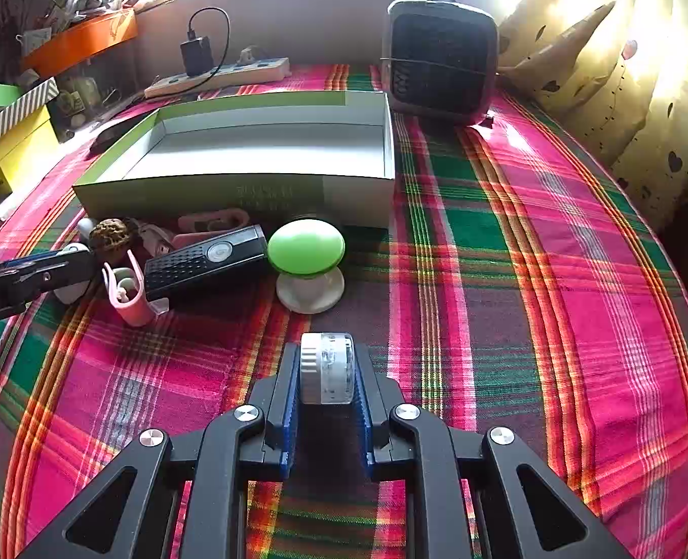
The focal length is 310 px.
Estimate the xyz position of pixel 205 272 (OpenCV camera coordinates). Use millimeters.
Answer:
(-63, -3, 132)

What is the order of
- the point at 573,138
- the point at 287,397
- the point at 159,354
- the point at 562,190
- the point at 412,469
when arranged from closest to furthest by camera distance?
the point at 412,469, the point at 287,397, the point at 159,354, the point at 562,190, the point at 573,138

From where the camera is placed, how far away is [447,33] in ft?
0.69

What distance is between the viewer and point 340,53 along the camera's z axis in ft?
1.57

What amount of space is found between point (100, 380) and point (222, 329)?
0.241 feet

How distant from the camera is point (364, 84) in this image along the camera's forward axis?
1.240 feet

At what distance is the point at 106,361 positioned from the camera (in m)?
0.12

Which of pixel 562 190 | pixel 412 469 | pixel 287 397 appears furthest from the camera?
pixel 562 190

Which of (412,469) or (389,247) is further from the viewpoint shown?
(389,247)

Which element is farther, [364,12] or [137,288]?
[364,12]

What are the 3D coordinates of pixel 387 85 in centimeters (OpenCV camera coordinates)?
(4.8, -19.9, 27.4)

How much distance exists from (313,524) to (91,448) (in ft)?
0.35

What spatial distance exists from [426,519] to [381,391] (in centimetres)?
4.8

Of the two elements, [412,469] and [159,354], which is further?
[159,354]

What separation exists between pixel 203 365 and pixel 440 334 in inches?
4.26

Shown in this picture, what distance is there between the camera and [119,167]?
0.21 m

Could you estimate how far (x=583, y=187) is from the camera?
0.23 meters

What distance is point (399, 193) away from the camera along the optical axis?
204mm

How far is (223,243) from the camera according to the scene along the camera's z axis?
0.466 feet

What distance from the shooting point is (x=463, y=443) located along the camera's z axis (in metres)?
0.07

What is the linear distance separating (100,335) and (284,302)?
108 millimetres

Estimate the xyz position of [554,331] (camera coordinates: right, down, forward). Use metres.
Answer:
(0.112, 0.028, 0.137)

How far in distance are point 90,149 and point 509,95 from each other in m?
0.64
